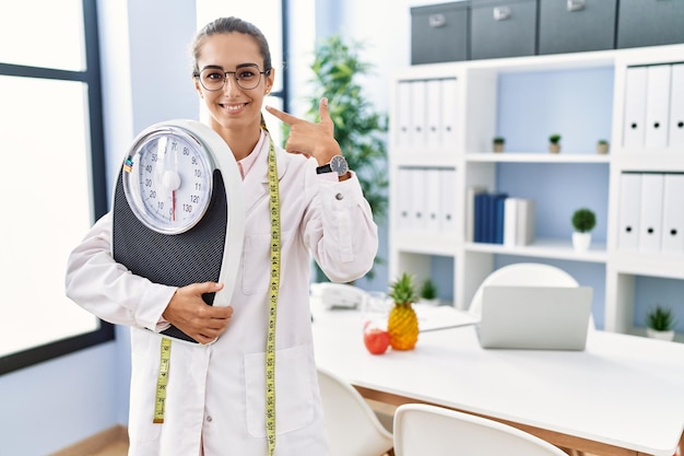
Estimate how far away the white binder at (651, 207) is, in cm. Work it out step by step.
Endpoints: (652, 173), (649, 250)
Actual size ≈ 35.1 cm
Apparent size = √((652 - 649)² + (250 - 173)²) = 77 px
Focal length ≈ 650 px
Depth = focal length × actual size / apparent size = 650 × 35.1 / 77 = 296.3 cm
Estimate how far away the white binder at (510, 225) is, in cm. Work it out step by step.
Endpoints: (510, 197), (509, 246)
Actual size ≈ 25.5 cm
Apparent size = √((510 - 509)² + (246 - 197)²) = 49 px
Depth = focal length × actual size / apparent size = 650 × 25.5 / 49 = 338.3 cm
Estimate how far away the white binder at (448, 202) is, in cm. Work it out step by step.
Endpoints: (447, 170), (446, 234)
Actual size ≈ 34.5 cm
Apparent size = √((447 - 446)² + (234 - 170)²) = 64 px
Depth = focal length × actual size / apparent size = 650 × 34.5 / 64 = 350.4 cm
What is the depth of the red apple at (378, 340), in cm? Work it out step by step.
Endpoints: (376, 328), (376, 355)
Actual size ≈ 8.4 cm
Apparent size = 355 - 328 = 27 px
Depth = focal length × actual size / apparent size = 650 × 8.4 / 27 = 202.2 cm
